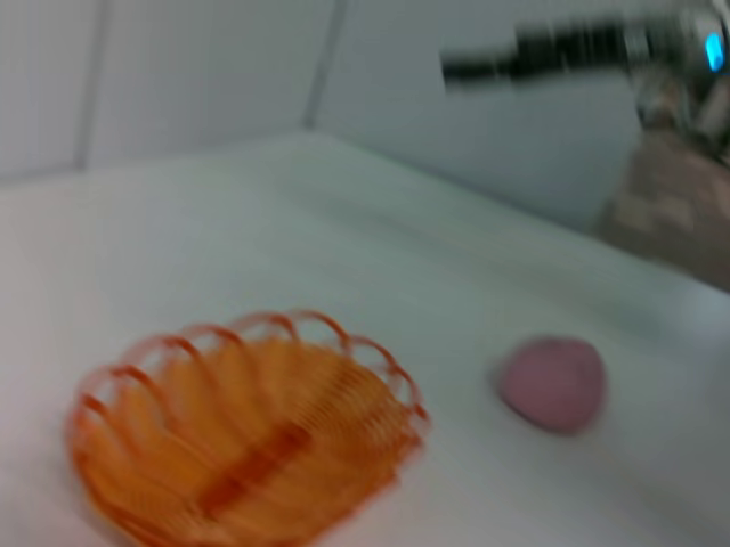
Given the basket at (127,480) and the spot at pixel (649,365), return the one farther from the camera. the spot at pixel (649,365)
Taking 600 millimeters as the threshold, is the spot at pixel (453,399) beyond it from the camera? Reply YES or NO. NO
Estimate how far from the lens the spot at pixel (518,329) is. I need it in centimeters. 54.6 centimeters
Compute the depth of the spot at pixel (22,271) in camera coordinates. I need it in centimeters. 42.2 centimeters
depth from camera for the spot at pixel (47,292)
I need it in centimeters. 41.1 centimeters
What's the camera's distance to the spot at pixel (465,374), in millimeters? 463 millimeters
